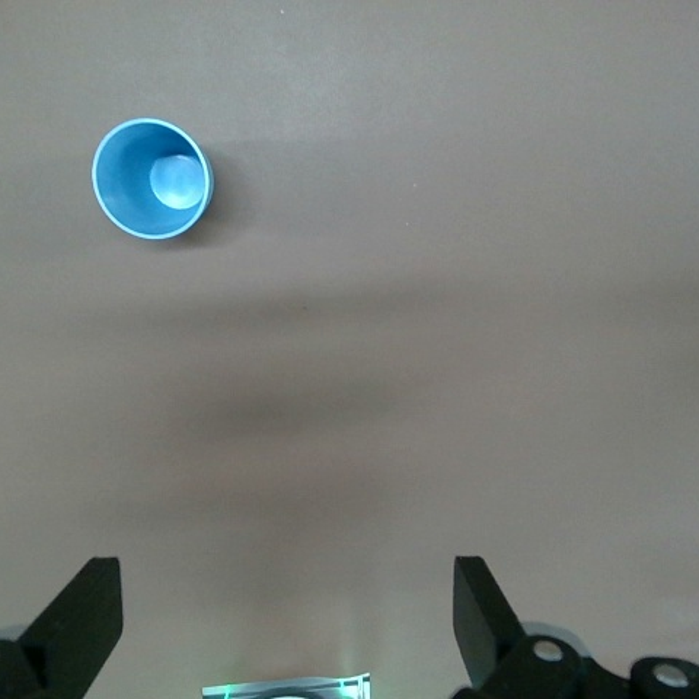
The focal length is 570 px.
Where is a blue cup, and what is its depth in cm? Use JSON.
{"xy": [153, 175], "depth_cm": 47.2}
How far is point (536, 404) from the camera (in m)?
0.562
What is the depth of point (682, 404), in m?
0.573
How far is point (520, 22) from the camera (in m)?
0.453
